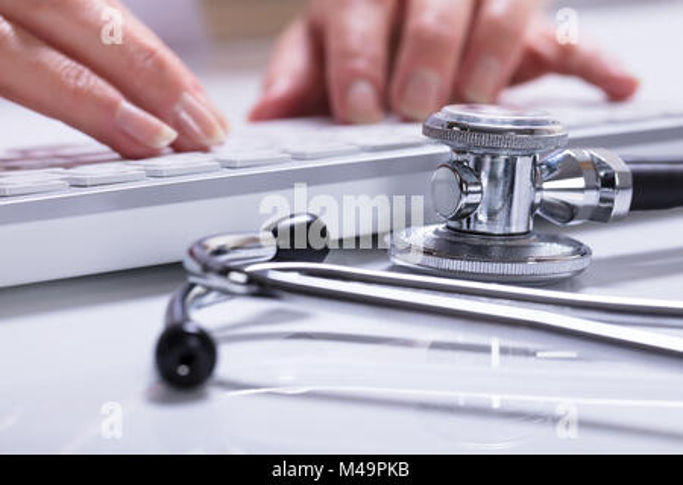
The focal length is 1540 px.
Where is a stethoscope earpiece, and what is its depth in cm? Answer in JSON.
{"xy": [185, 355], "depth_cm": 29.4}
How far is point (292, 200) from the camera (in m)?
0.37
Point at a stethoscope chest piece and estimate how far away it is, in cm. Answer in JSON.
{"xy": [509, 199], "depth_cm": 36.2}
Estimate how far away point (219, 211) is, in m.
0.36
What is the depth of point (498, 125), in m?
0.35
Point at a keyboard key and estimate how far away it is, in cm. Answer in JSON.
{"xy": [175, 167], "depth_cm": 36.8}
